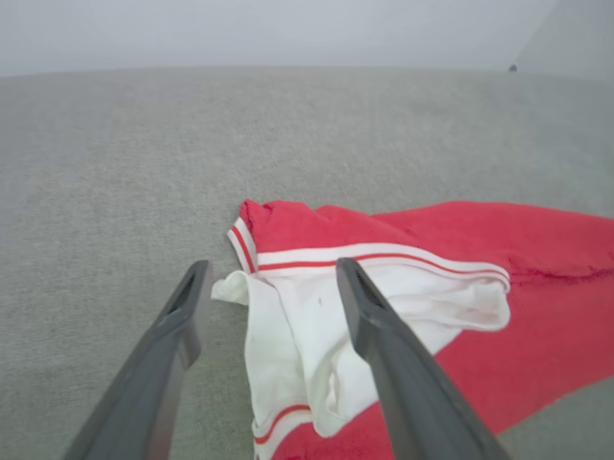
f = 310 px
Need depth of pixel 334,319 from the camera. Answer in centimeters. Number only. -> 17.8
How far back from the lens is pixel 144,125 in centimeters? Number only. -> 27.8
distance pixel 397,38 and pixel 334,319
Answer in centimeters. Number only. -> 59.1
